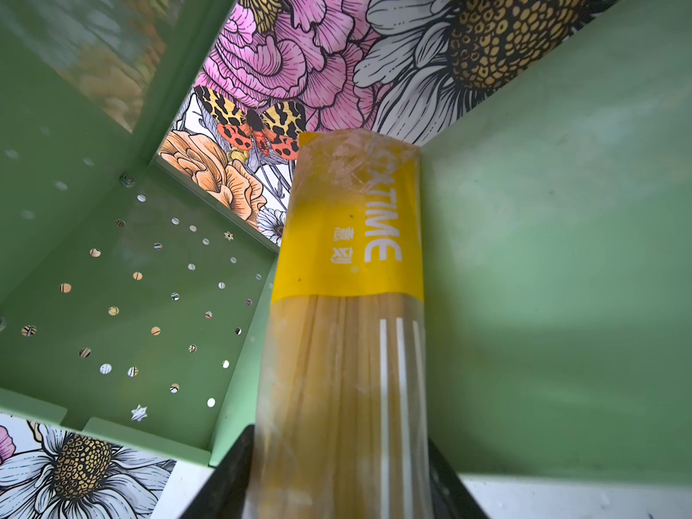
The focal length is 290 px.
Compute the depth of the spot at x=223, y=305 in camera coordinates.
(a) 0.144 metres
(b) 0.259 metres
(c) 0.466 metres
(b)
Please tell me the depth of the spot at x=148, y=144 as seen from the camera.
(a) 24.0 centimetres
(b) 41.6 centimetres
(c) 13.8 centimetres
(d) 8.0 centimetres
(a)
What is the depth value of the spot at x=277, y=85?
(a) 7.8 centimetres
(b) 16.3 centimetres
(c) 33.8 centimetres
(c)
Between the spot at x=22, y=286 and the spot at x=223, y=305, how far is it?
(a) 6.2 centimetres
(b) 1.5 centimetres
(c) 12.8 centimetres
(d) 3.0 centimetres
(c)
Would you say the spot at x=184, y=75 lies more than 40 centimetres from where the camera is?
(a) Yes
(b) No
(b)
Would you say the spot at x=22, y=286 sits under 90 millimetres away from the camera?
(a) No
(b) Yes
(a)
